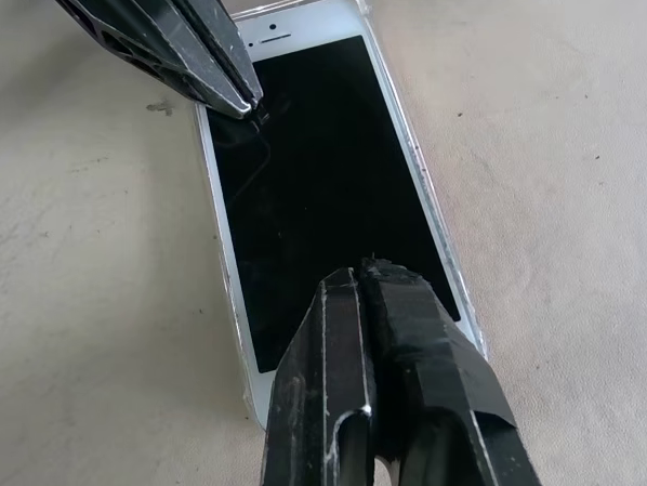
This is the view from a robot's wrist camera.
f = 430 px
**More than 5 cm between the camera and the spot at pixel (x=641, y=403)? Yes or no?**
Yes.

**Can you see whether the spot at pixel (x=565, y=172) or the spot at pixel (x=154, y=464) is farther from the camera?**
The spot at pixel (x=565, y=172).

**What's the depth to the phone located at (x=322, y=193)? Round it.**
11 cm.

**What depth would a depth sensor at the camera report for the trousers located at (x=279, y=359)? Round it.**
I'd need a view that shows the trousers, and this one doesn't.

